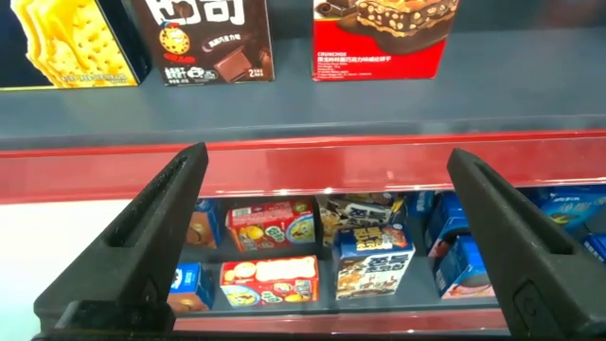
Q1. Would you say point column 74, row 271 or the red shelf rail at column 77, row 175 is farther from the camera?
A) point column 74, row 271
B) the red shelf rail at column 77, row 175
A1. B

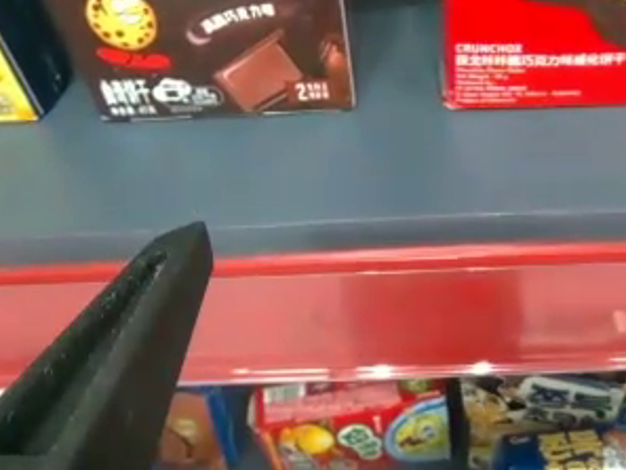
Q2. Would you say point column 1, row 420 or point column 224, row 291 is farther from the camera?
A) point column 1, row 420
B) point column 224, row 291
A2. B

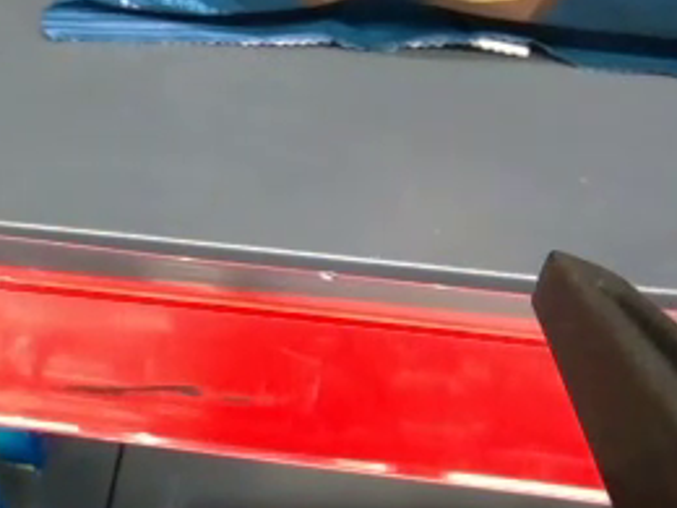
Q3. Would you say point column 592, row 295 or point column 412, row 56 is farther from the camera?
A) point column 412, row 56
B) point column 592, row 295
A3. A

